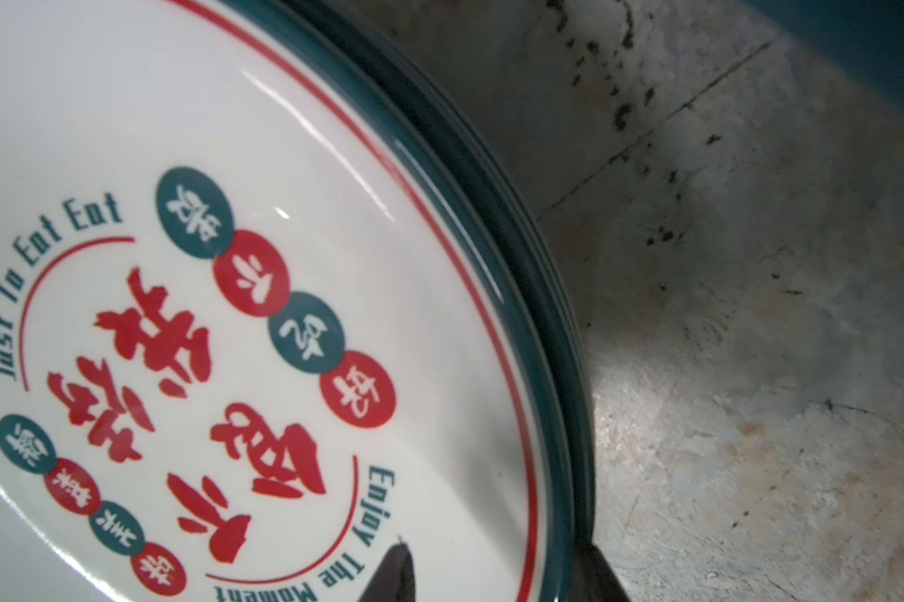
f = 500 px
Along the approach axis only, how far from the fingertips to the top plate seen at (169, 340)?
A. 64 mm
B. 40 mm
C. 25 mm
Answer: B
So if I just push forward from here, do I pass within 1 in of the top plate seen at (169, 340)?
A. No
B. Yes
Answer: A
